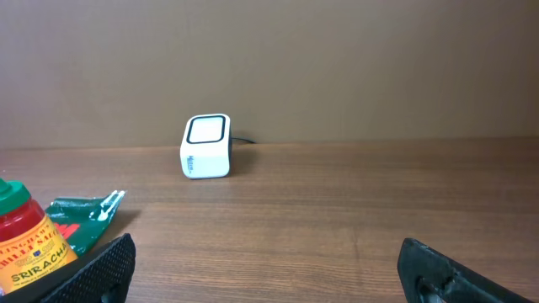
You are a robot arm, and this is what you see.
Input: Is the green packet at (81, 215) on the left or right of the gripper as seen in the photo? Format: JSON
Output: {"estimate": "left"}
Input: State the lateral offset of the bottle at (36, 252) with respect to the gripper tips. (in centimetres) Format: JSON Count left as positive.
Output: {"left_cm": 19.3}
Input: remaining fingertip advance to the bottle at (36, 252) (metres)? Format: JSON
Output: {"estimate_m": 0.097}
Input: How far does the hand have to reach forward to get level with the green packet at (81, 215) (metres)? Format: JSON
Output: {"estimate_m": 0.251}
